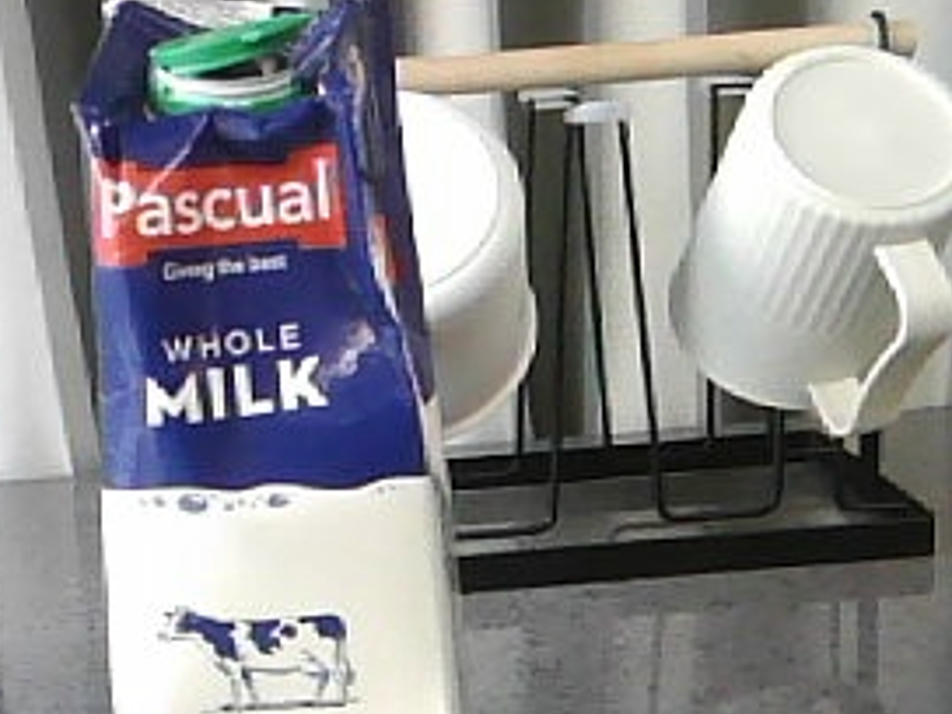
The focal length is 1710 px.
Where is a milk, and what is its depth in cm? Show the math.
Pixel: (274, 491)
Edges: (107, 477), (439, 456)
Span in pixels = √((439 − 107)² + (477 − 456)²) = 333 px
Physical span ≈ 6.5 cm
Depth = focal length × physical span / span in pixels = 1710 × 6.5 / 333 = 33.4 cm
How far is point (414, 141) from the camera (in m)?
0.533
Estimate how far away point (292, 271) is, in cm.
33.3
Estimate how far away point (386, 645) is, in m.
0.348
